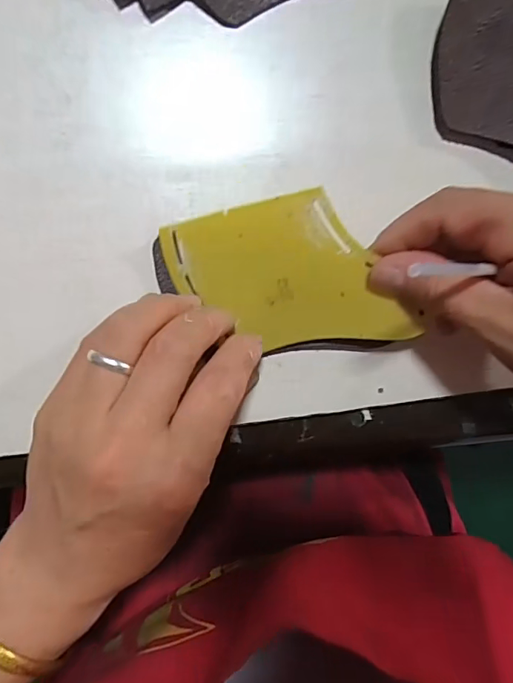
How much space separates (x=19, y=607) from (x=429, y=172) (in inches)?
10.90

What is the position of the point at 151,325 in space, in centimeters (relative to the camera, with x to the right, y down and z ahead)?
(-4.1, -0.6, 19.1)

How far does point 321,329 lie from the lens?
23.8 centimetres

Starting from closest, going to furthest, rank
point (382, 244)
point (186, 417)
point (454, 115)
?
point (186, 417)
point (382, 244)
point (454, 115)

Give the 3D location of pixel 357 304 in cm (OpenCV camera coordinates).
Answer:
(4.8, -1.8, 23.0)

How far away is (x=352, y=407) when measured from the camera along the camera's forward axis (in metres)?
0.255

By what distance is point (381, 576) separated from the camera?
19.6 cm

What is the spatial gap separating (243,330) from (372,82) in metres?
0.142

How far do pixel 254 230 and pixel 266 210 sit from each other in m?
0.011

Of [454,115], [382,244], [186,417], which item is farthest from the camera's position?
[454,115]

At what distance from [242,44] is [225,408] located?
177mm

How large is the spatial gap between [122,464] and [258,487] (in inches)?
6.42

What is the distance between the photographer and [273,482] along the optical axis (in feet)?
1.063

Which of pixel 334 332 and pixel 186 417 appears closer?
pixel 186 417

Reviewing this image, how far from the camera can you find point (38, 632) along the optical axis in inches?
7.88

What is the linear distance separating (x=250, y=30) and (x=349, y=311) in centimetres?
14.5

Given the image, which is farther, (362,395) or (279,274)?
(362,395)

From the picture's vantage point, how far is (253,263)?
9.02 inches

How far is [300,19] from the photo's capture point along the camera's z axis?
0.235 metres

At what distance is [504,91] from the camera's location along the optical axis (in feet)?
0.777

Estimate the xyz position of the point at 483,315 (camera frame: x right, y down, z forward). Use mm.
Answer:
(91, -10, 193)

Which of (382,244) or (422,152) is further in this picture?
(422,152)

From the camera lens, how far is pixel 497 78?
0.772ft
